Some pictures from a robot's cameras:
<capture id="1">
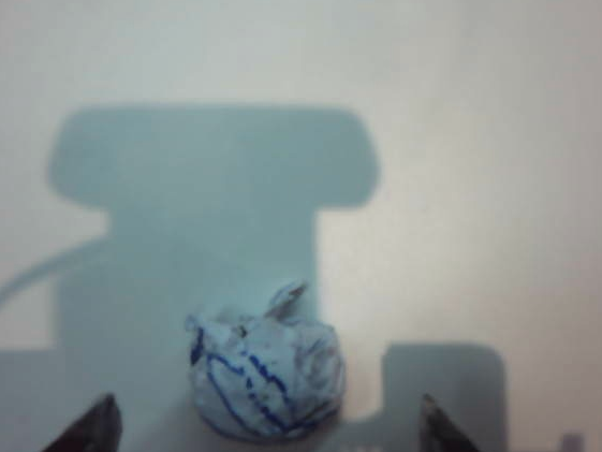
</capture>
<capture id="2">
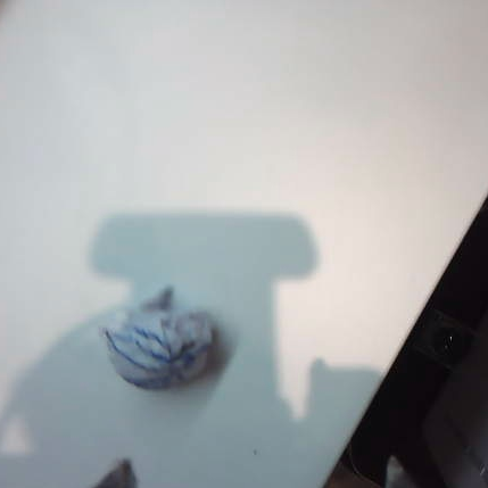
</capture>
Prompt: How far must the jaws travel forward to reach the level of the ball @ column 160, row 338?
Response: 8.7 cm

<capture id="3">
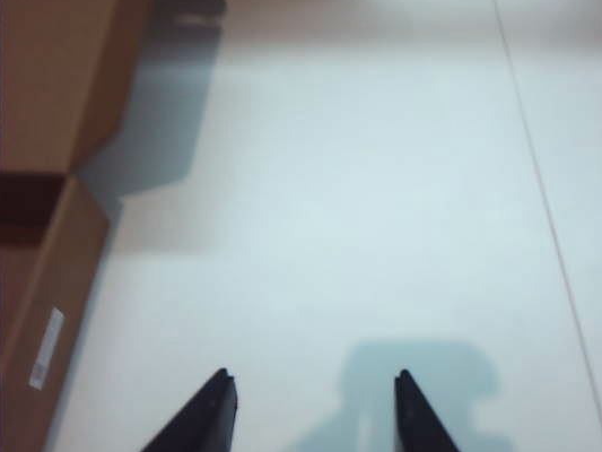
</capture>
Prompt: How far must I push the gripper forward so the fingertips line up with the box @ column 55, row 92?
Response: 25.5 cm

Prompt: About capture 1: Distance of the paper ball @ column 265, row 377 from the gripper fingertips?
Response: 0.9 cm

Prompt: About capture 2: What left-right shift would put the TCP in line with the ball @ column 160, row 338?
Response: left: 4.5 cm

